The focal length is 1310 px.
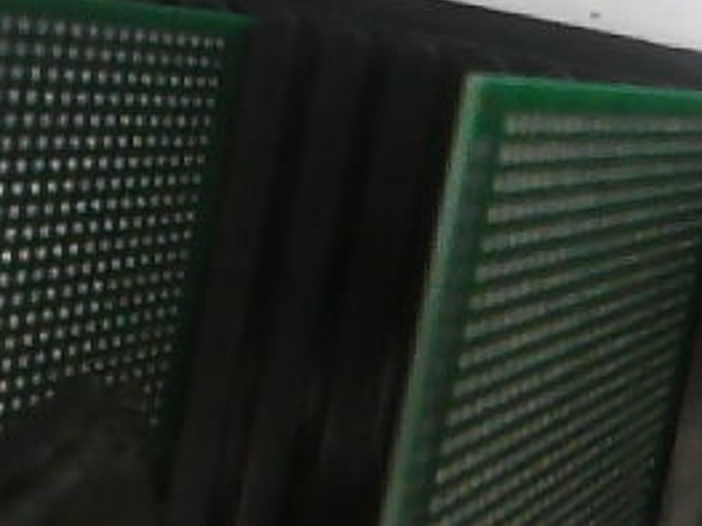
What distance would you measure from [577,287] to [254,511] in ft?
0.233

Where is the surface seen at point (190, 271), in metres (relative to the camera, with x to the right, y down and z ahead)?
(-0.021, 0.001, 0.180)

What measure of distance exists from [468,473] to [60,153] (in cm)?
6.4

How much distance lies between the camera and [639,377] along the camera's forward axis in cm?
15.8

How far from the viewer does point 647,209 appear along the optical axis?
146 mm

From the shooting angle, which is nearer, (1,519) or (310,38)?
(1,519)

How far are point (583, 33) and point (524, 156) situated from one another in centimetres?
9.1

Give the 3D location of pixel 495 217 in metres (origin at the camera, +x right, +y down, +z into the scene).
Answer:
(0.012, -0.004, 0.109)

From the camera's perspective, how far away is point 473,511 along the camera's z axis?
0.121 metres

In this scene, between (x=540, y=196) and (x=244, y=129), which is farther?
(x=244, y=129)

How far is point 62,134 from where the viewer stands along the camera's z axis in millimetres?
154

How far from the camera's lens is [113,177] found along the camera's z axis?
163 mm

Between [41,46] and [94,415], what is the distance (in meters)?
0.058

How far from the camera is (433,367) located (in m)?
0.106

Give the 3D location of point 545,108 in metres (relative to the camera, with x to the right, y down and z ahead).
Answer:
(0.017, -0.013, 0.113)

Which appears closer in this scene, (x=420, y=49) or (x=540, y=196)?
(x=540, y=196)

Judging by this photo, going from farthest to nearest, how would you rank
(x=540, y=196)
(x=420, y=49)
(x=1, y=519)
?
(x=420, y=49) → (x=540, y=196) → (x=1, y=519)

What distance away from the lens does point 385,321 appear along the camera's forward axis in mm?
179

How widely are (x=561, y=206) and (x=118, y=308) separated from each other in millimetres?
69

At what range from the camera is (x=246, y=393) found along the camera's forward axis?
0.183 metres

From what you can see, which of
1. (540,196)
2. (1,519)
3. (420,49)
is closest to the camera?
(1,519)

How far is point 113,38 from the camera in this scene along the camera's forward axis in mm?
157
